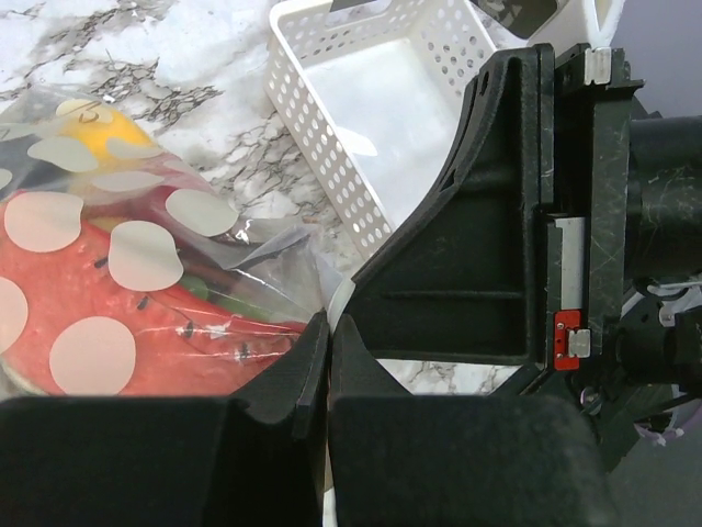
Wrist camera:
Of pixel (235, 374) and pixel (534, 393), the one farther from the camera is pixel (534, 393).
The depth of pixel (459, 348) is 151 mm.
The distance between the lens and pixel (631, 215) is 130 mm.
